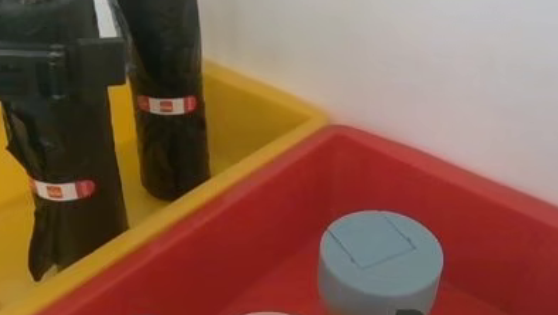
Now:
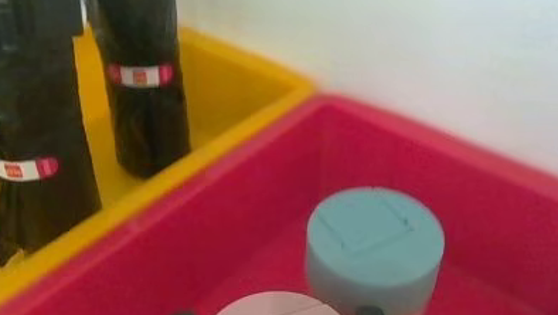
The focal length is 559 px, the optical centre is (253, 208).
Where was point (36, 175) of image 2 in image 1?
[74, 196]
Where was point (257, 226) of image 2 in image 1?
[272, 245]
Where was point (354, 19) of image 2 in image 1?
[364, 57]
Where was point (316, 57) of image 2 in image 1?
[328, 90]
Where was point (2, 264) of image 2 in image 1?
[37, 277]
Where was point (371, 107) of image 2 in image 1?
[379, 137]
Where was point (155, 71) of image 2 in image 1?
[180, 102]
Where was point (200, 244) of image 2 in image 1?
[220, 260]
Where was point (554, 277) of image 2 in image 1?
[546, 296]
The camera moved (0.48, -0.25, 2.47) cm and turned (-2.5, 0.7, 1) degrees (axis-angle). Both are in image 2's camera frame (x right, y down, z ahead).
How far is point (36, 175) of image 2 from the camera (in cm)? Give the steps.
Same point in image 1: (74, 196)
Lens distortion: small
Corrected for the turn = (74, 196) rotated by (2.5, -0.7, -1) degrees = (66, 175)
Shift in x = 66 − 36 = 30 px
Pixels from centre = 66 − 253 = -187 px
Depth = (focal length × move right − pixels from centre × move ahead) / shift = (559 × 0.48 − (-187) × 2.47) / 30 = (268.32 − (-461.89)) / 30 = 730.21 / 30 = 24.3 cm
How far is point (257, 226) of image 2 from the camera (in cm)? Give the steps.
Same point in image 1: (272, 245)
Lens distortion: small
Corrected for the turn = (272, 245) rotated by (2.5, -0.7, -1) degrees = (266, 220)
Shift in x = 266 − 257 = 9 px, too small to triangulate
Estimated depth ≈ 29.5 cm
